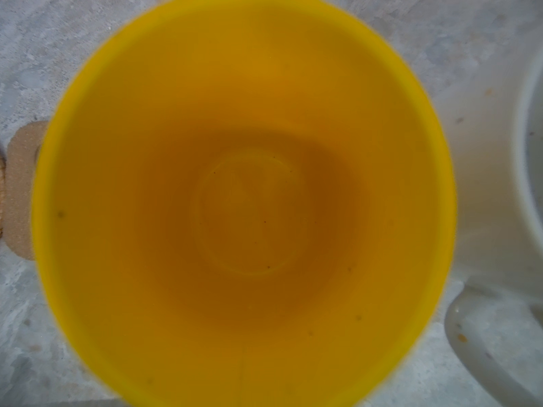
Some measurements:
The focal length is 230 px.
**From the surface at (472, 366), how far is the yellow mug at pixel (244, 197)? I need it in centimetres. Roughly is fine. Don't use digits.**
twelve centimetres

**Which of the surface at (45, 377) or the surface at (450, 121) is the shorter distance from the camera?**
the surface at (450, 121)

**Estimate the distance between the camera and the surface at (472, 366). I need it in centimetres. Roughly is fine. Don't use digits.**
ten centimetres

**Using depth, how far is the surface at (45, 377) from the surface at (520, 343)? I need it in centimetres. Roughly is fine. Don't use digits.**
thirty-two centimetres

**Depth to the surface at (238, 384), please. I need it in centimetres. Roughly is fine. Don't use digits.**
six centimetres

